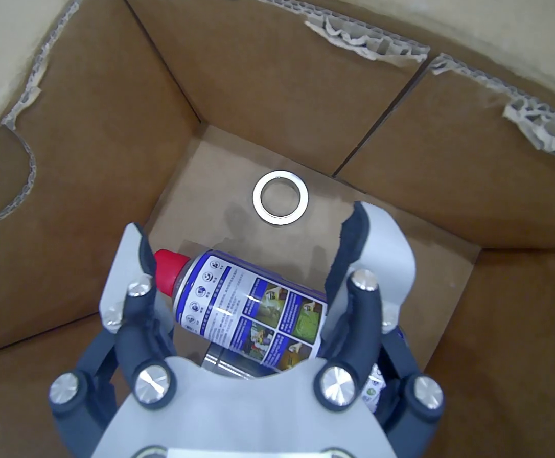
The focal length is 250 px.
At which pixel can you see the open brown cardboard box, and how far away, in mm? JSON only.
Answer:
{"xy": [295, 85], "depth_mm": 124}

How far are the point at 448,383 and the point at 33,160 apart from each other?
12.37 inches

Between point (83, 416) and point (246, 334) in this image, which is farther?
point (246, 334)

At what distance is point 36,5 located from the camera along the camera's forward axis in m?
0.078

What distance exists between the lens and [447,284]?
0.227 meters

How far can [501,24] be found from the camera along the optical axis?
0.068 meters

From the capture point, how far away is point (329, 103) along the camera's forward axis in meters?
0.128

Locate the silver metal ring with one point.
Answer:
[280, 196]

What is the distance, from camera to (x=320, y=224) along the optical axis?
230mm

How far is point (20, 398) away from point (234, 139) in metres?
0.242

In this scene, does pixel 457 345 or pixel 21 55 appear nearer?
pixel 21 55

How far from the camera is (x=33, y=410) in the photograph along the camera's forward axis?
11.4 cm

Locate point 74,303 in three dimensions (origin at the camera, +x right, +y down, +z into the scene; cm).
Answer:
(-16.6, 6.2, 18.2)

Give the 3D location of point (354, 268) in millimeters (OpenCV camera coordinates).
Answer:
(26, 14, 87)

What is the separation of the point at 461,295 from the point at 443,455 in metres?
0.126

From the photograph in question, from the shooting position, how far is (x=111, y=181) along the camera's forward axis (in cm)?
15.9

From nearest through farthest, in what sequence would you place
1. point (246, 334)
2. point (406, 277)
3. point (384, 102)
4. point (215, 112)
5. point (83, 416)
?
1. point (83, 416)
2. point (406, 277)
3. point (384, 102)
4. point (246, 334)
5. point (215, 112)

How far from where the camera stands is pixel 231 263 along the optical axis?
0.177 meters

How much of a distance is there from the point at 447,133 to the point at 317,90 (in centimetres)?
6.5
